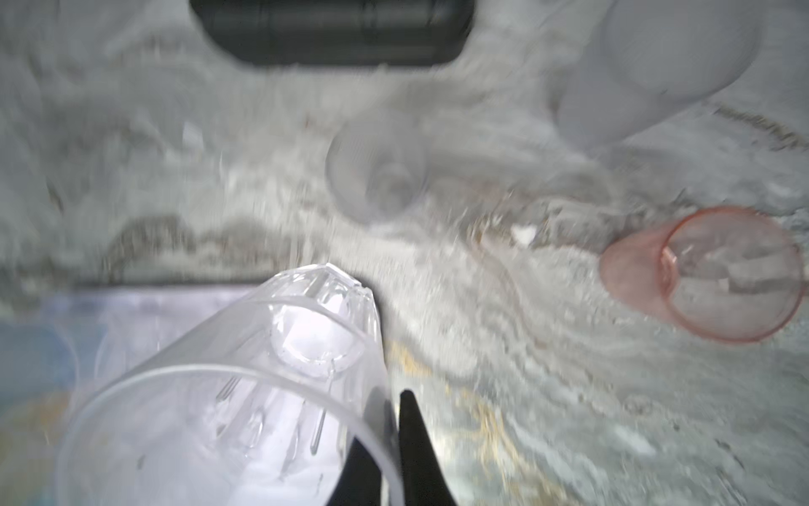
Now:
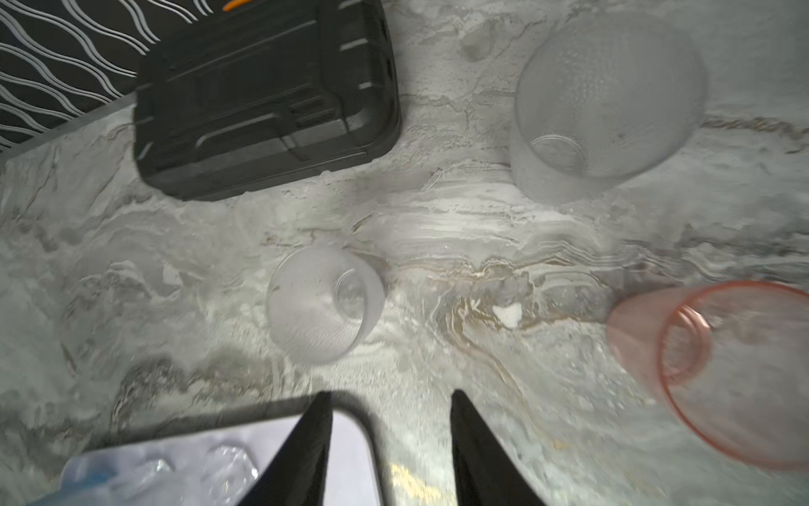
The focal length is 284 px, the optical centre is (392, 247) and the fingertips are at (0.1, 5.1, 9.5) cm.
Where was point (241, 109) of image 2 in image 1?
out of view
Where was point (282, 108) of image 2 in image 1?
out of view
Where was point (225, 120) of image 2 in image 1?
out of view
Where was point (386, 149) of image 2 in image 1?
[448, 59]
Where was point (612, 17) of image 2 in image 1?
out of view
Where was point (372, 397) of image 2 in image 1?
[386, 284]
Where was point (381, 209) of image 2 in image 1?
[428, 118]
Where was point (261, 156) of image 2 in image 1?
[333, 25]
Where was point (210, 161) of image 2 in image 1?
[279, 11]
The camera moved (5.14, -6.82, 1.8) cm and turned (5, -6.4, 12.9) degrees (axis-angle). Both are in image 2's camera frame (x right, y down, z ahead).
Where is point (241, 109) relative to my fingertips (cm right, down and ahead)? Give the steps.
Match in image 1: out of view, so can't triangulate
Depth by eye ≈ 23.3 cm
Right of the camera ≈ -12.4 cm
Down from the camera ≈ -10.6 cm
From the fingertips = (right, down, depth) - fingertips = (-12.4, -10.6, 23.3) - (0.1, 5.1, 9.5) = (-12.5, -15.7, 13.8) cm
If I closed now, would that point be between the fingertips? no
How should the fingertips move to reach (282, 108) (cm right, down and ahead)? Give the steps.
Match in image 1: out of view, so can't triangulate
Depth by eye ≈ 22.0 cm
Right of the camera ≈ -8.5 cm
Down from the camera ≈ -10.0 cm
From the fingertips = (right, down, depth) - fingertips = (-8.5, -10.0, 22.0) - (0.1, 5.1, 9.5) = (-8.6, -15.1, 12.5) cm
If I closed now, would that point be between the fingertips? no
